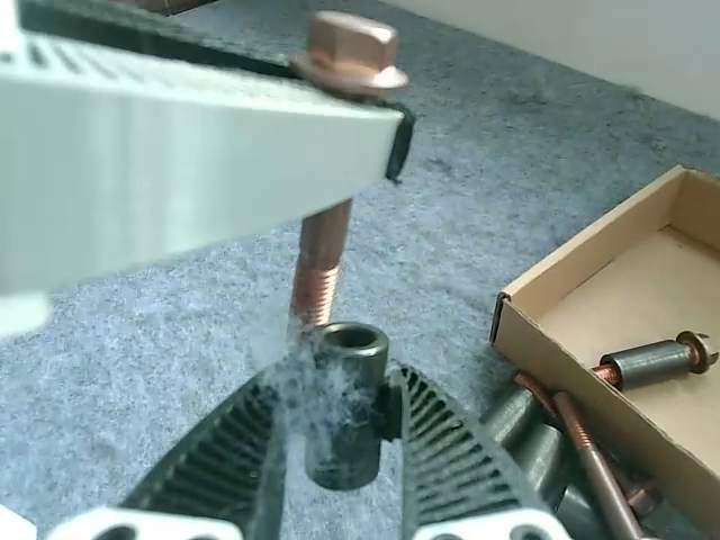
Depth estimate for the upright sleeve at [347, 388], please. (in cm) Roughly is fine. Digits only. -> 11
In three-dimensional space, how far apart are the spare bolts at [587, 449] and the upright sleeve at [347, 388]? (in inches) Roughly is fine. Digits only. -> 6
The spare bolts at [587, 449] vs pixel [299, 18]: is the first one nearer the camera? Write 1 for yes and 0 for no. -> 1
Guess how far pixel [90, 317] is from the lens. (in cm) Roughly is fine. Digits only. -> 28
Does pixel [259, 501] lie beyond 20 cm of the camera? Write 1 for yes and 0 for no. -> 0
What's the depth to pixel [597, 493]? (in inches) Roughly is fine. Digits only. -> 8
